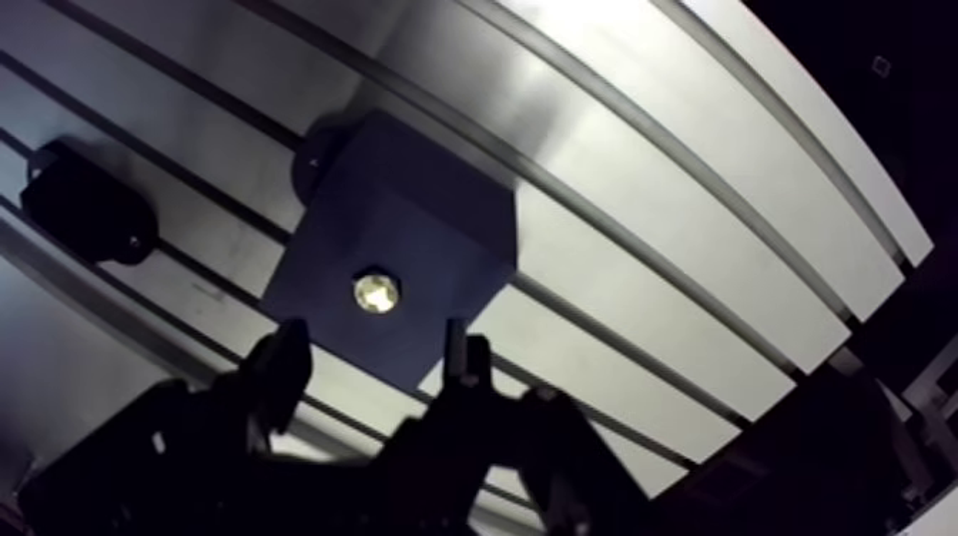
Check whether the dark blue block measures more than 0.14 meters from side to side.
No.
How far off is the dark blue block from whoever took this picture? (in m) Reply in plain English.
About 0.186 meters.
